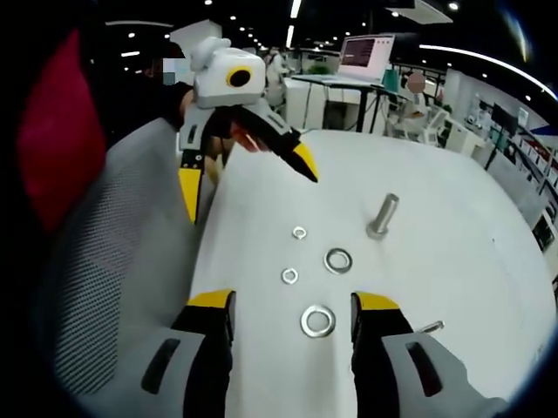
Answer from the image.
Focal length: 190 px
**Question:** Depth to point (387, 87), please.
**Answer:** approximately 51.1 inches

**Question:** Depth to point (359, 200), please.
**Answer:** approximately 11.4 inches

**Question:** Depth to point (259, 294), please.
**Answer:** approximately 7.1 inches

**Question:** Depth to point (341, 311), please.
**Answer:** approximately 6.5 inches

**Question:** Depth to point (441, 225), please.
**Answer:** approximately 9.9 inches

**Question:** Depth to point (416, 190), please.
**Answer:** approximately 12.7 inches

